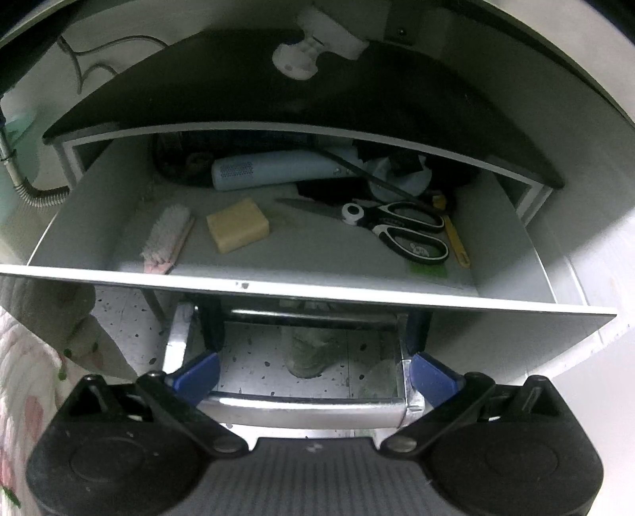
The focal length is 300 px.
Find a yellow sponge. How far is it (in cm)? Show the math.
Location: (241, 224)
Opposite edges: (212, 237), (263, 214)
Span in the image = sqrt((263 - 212)^2 + (237 - 214)^2) = 56 px
Actual span: about 5.3 cm
Depth = focal length * actual span / span in the image = 300 * 5.3 / 56 = 28.4 cm
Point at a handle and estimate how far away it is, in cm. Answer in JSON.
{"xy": [387, 232], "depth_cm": 28.9}
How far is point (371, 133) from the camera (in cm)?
16.1
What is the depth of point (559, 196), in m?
0.20
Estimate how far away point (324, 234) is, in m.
0.29
